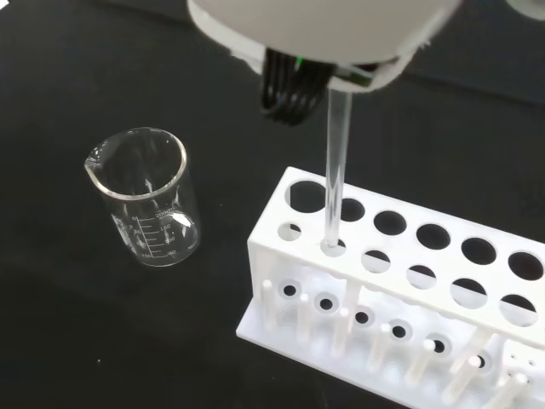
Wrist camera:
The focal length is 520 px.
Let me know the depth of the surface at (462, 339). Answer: 15.3 inches
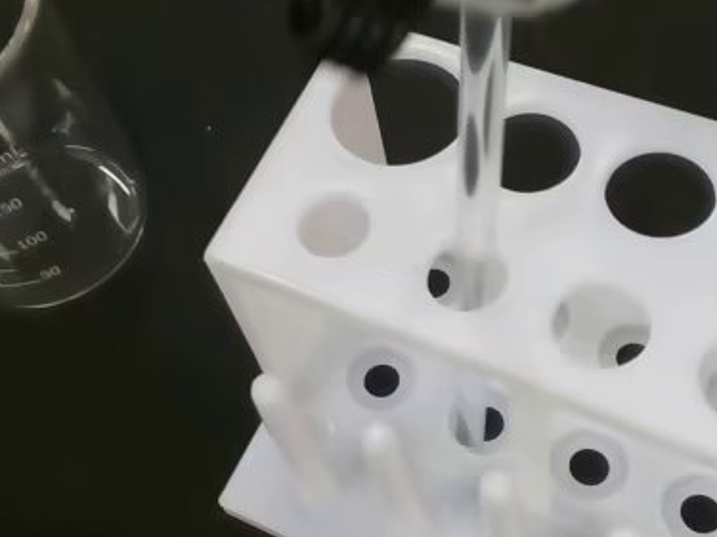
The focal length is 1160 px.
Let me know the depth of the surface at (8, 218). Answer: 12.2 inches
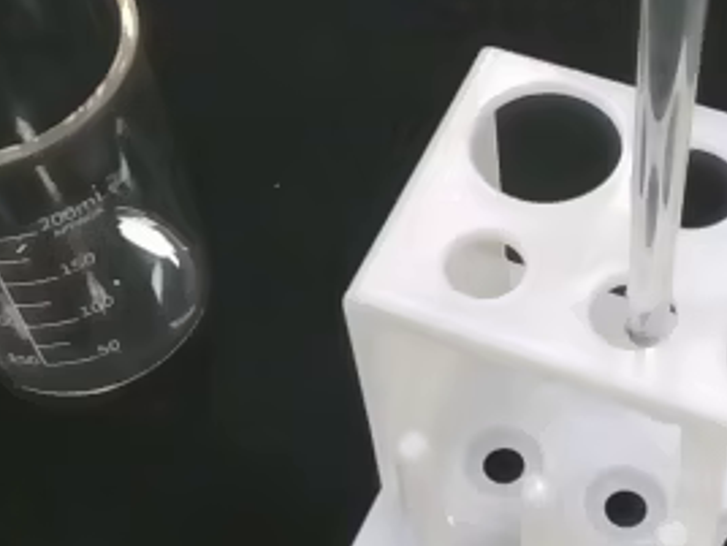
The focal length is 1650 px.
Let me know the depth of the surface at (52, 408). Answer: 16.7 inches
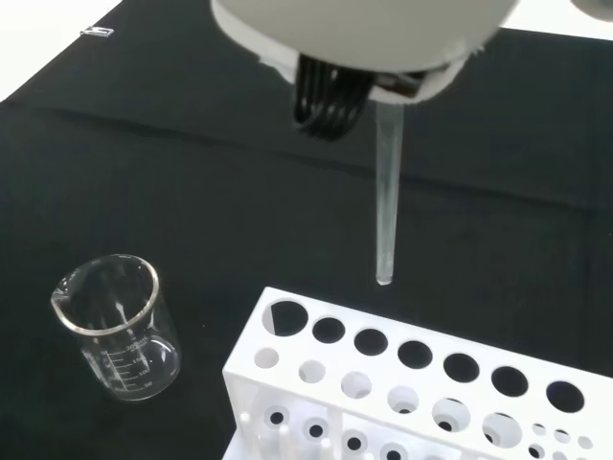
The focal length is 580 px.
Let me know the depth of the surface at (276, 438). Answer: 16.8 inches
